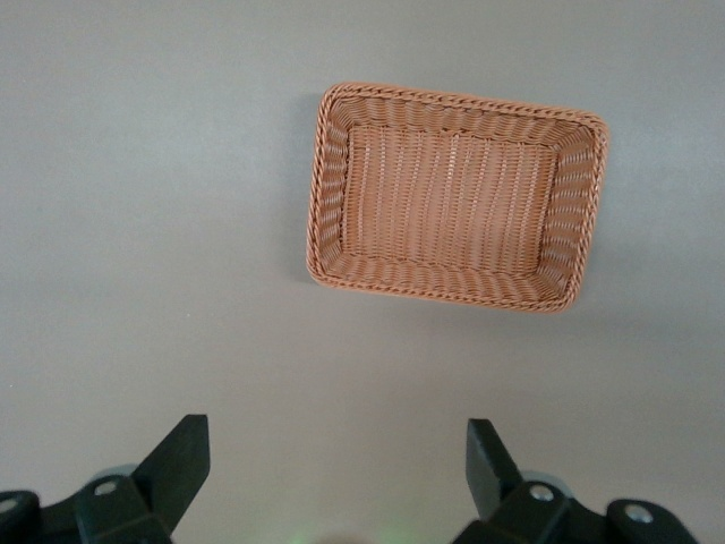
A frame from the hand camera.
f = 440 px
> Work out how long the brown basket is.
Roughly 34.8 centimeters.
> Does a 31 centimeters opening suffice to grasp the brown basket across its width? Answer yes or no.
Yes.
> How far is the brown basket from me, looking through this camera?
Roughly 59.0 centimeters.
